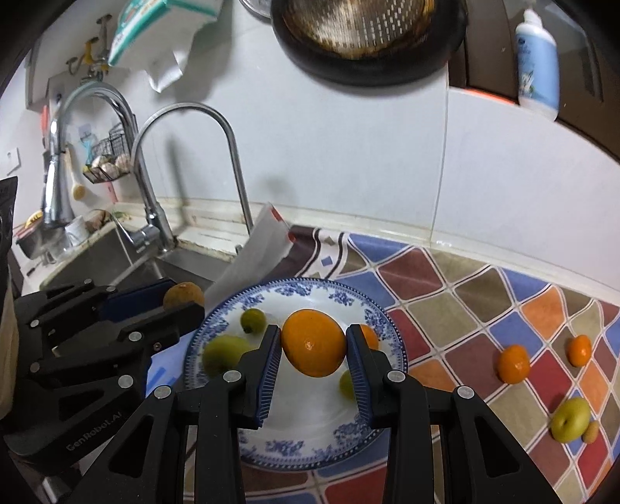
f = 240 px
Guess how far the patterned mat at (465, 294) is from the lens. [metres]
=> roughly 0.267 m
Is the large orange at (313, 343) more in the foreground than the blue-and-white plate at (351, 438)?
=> yes
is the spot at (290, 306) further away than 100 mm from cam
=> yes
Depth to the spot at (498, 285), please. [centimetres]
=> roughly 24.3 cm
